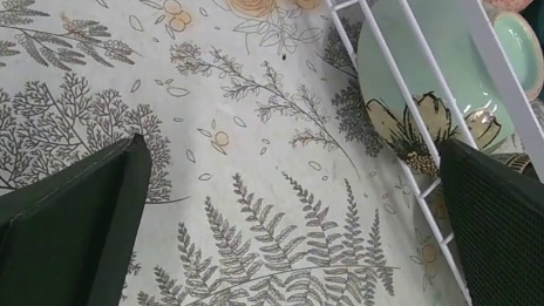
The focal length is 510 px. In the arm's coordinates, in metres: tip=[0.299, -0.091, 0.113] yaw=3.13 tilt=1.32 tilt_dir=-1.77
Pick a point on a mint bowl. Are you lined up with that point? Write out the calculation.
Mint bowl: pixel (419, 69)
Spot straight below the gripper: (160, 192)
Offset right in the picture ≈ 0.110 m
Offset up in the picture ≈ 0.067 m
Picture right, in the arm's axes = (cos(yaw), sin(yaw)) = (cos(3.13), sin(3.13)) = (-1.000, 0.012)
Picture up, in the arm's axes = (-sin(yaw), cos(yaw)) = (-0.012, -1.000)
Move = offset right * picture right + offset up * picture up = 0.110 * (-1.000, 0.012) + 0.067 * (-0.012, -1.000) = (-0.111, -0.066) m
New position = tip + move = (0.299, -0.091) + (-0.111, -0.066) = (0.188, -0.157) m
Distance to move = sqrt((-0.111)^2 + (-0.066)^2) = 0.129 m
Lined up (within 0.02 m)? 0.129 >= 0.02, so no
